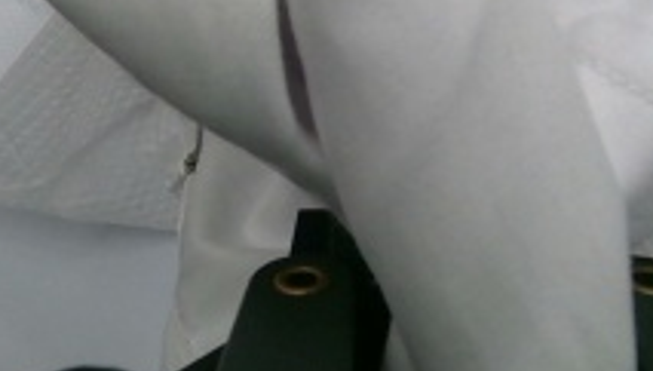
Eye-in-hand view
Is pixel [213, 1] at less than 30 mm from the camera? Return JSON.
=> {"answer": false}
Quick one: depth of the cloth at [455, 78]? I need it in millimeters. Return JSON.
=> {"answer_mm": 60}
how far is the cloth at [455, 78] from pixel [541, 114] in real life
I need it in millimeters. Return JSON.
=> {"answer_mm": 9}
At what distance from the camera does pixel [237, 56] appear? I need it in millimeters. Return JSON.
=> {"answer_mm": 70}
